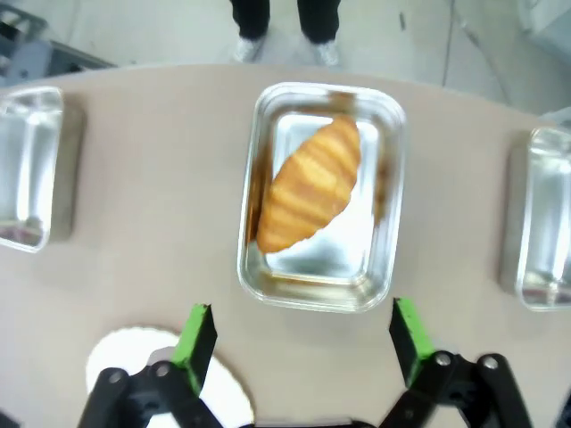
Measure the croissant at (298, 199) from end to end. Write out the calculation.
True span ≈ 12.9 cm
Edges: (257, 242), (358, 140)
Span in pixels = √((358 - 257)² + (242 - 140)²) = 144 px
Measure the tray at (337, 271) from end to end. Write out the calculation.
True span ≈ 18.5 cm
Edges: (310, 308), (333, 86)
Span in pixels = √((333 - 310)² + (308 - 86)²) = 223 px
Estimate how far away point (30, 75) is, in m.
0.80
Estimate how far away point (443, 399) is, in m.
0.09
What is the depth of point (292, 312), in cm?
31.8
